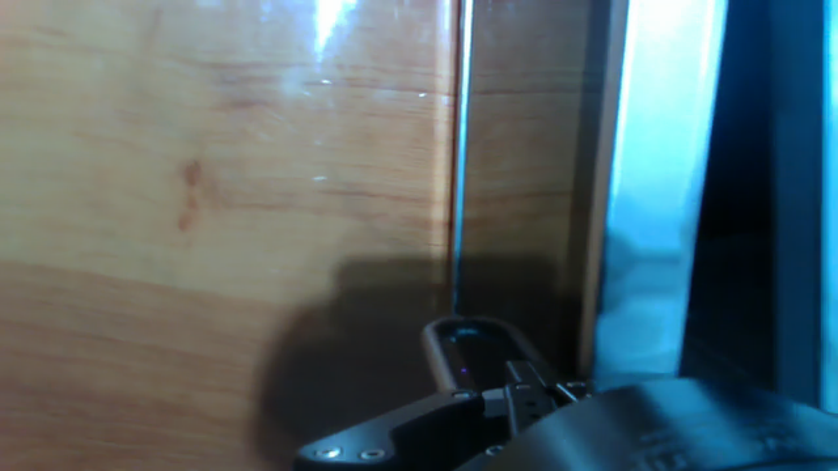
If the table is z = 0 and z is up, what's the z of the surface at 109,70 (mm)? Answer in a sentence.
Measured up from the table, the surface at 109,70 is at 0 mm.
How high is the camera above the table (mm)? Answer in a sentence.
The lens's height over the table is 429 mm.
